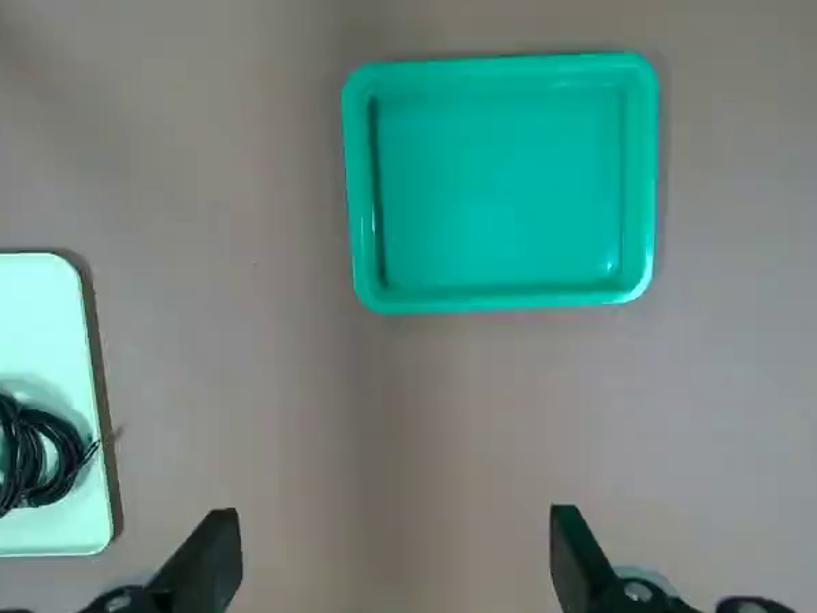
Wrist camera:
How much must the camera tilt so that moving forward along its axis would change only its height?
9 deg.
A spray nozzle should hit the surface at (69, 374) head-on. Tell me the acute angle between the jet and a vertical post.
1 deg.
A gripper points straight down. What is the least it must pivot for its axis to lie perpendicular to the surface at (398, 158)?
0 deg.
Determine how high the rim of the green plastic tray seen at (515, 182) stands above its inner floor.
3 cm.
